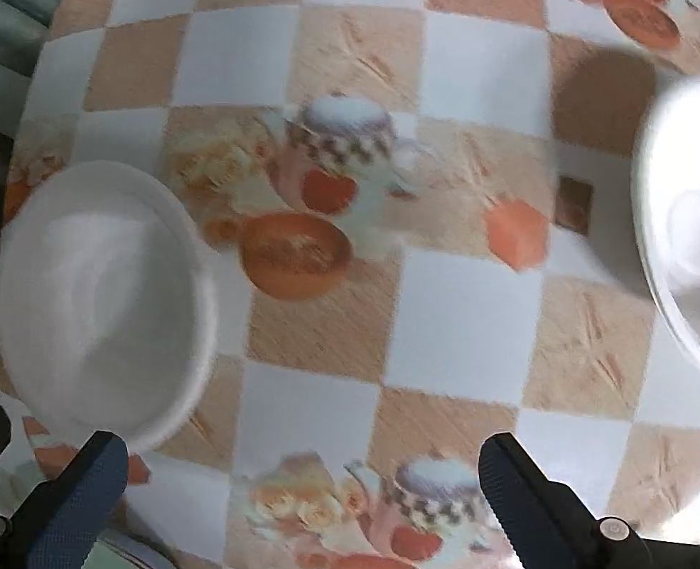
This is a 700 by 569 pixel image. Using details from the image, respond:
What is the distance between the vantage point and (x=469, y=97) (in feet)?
0.622

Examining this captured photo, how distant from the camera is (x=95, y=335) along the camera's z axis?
218 mm

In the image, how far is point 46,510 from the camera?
61 mm

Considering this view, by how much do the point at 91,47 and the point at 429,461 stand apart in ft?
1.018

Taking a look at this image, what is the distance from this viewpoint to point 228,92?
0.670ft

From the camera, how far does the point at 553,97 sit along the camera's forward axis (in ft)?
0.604

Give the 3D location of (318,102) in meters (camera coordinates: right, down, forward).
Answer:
(-0.013, -0.088, 0.199)

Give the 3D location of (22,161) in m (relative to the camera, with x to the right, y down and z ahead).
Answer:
(-0.211, -0.086, 0.222)

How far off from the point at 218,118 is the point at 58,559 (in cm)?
20.2

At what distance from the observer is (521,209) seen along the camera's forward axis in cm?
18.8

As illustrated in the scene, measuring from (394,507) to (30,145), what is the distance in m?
0.308

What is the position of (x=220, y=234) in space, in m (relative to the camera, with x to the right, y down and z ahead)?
(-0.062, -0.025, 0.206)

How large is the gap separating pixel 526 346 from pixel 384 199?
92 millimetres

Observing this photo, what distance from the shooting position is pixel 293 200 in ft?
0.659

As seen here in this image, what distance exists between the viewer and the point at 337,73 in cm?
19.7

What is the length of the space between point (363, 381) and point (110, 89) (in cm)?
21.7

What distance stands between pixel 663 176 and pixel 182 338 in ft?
0.845

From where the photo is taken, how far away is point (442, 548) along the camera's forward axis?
193 mm
